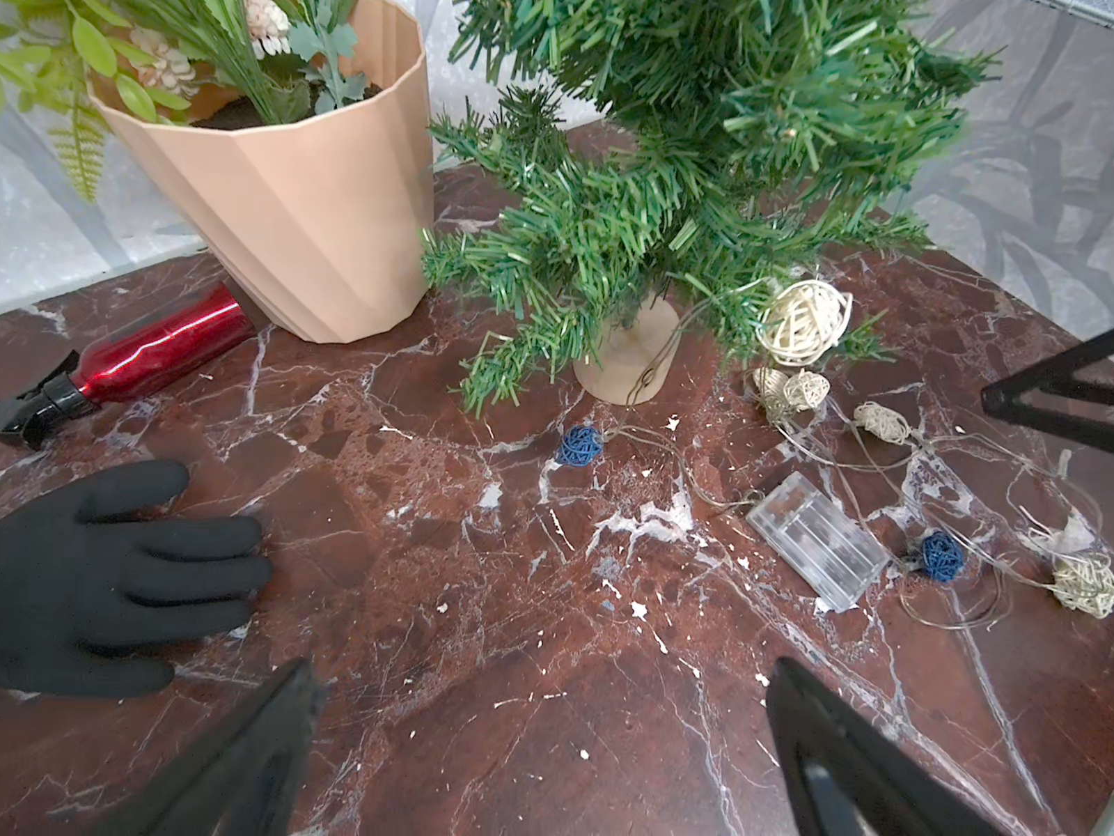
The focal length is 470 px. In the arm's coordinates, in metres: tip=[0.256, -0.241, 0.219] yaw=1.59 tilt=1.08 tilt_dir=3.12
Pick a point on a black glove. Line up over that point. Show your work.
Black glove: pixel (67, 587)
Going straight down, the gripper lands at: (516, 737)
Error right in the picture: about -0.260 m
Error up in the picture: about 0.067 m
Picture right, in the arm's axes = (cos(yaw), sin(yaw)) = (cos(1.59), sin(1.59)) = (-0.019, 1.000)
Picture up, in the arm's axes = (-sin(yaw), cos(yaw)) = (-1.000, -0.019)
Move = error right * picture right + error up * picture up = -0.260 * (-0.019, 1.000) + 0.067 * (-1.000, -0.019) = (-0.062, -0.261) m
Target = tip + move = (0.256, -0.241) + (-0.062, -0.261) = (0.194, -0.502) m
Distance to move = sqrt((-0.062)^2 + (-0.261)^2) = 0.268 m
Lined up before moving (within 0.02 m)? 0.268 >= 0.02, so no
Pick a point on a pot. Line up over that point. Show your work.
Pot: pixel (303, 198)
Going straight down, the gripper lands at: (516, 737)
Error right in the picture: about -0.136 m
Error up in the picture: about 0.249 m
Picture right, in the arm's axes = (cos(yaw), sin(yaw)) = (cos(1.59), sin(1.59)) = (-0.019, 1.000)
Picture up, in the arm's axes = (-sin(yaw), cos(yaw)) = (-1.000, -0.019)
Move = error right * picture right + error up * picture up = -0.136 * (-0.019, 1.000) + 0.249 * (-1.000, -0.019) = (-0.246, -0.141) m
Target = tip + move = (0.256, -0.241) + (-0.246, -0.141) = (0.010, -0.382) m
Distance to move = sqrt((-0.246)^2 + (-0.141)^2) = 0.284 m
Lined up before moving (within 0.02 m)? 0.284 >= 0.02, so no
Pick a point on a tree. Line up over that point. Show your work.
Tree: pixel (787, 99)
Going straight down, the gripper lands at: (516, 737)
Error right in the picture: about 0.074 m
Error up in the picture: about 0.144 m
Picture right, in the arm's axes = (cos(yaw), sin(yaw)) = (cos(1.59), sin(1.59)) = (-0.019, 1.000)
Picture up, in the arm's axes = (-sin(yaw), cos(yaw)) = (-1.000, -0.019)
Move = error right * picture right + error up * picture up = 0.074 * (-0.019, 1.000) + 0.144 * (-1.000, -0.019) = (-0.145, 0.071) m
Target = tip + move = (0.256, -0.241) + (-0.145, 0.071) = (0.111, -0.170) m
Distance to move = sqrt((-0.145)^2 + 0.071^2) = 0.161 m
Lined up before moving (within 0.02 m)? 0.161 >= 0.02, so no
